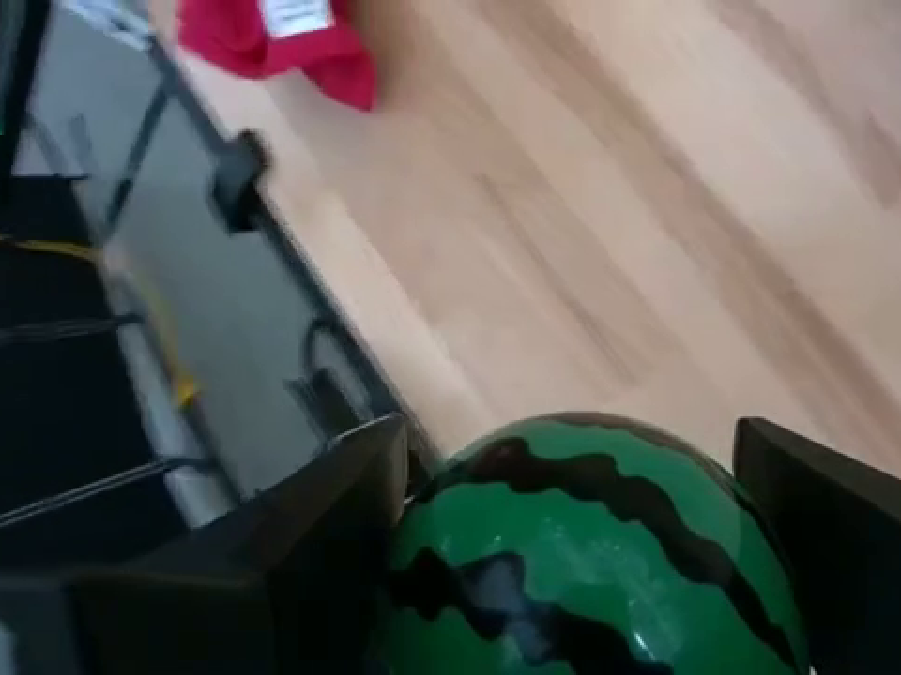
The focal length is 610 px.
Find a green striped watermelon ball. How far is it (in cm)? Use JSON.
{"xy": [586, 554], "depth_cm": 6.8}
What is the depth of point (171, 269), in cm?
191.9
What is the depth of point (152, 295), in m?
2.01
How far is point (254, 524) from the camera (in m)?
0.07
